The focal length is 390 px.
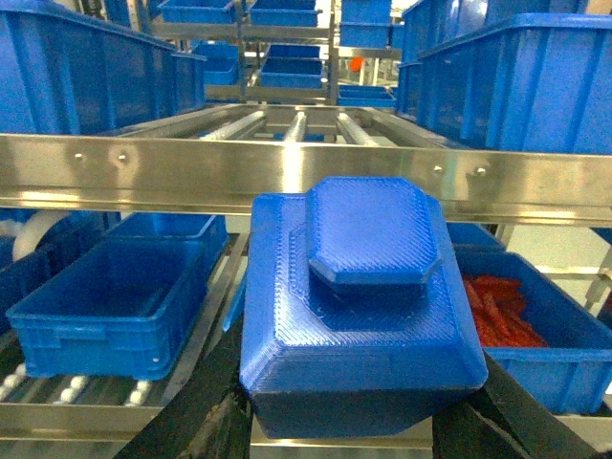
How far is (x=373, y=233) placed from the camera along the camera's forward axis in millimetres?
65

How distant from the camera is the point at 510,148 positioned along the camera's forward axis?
1.682ft

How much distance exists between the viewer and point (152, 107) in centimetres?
79.6

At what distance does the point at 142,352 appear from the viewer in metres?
0.811

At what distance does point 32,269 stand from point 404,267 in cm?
126.8

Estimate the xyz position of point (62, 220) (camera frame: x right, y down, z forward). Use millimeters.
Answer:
(-779, -59, 1190)

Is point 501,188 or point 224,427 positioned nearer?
point 224,427

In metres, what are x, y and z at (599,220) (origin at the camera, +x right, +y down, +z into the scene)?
(0.396, -0.027, 0.537)

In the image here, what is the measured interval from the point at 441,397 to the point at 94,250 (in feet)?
3.969

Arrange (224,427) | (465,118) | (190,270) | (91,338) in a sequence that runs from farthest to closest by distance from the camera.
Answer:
(190,270) → (91,338) → (465,118) → (224,427)

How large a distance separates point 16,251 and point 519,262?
143.2 centimetres

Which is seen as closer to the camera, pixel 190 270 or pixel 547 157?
pixel 547 157

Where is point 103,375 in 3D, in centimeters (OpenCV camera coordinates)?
(-46.8, 30.2, 85.4)

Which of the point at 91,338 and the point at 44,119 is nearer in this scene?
the point at 44,119

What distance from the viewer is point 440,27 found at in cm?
90.1

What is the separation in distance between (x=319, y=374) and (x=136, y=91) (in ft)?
2.609

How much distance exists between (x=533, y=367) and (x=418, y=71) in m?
0.775

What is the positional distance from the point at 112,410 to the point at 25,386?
252 millimetres

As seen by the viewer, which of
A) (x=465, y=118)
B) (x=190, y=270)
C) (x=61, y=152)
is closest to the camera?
(x=61, y=152)

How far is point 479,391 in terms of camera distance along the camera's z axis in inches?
2.72

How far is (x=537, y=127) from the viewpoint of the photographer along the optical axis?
498 millimetres

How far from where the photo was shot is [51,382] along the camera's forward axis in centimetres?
85.5

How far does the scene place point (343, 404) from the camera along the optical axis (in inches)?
2.82
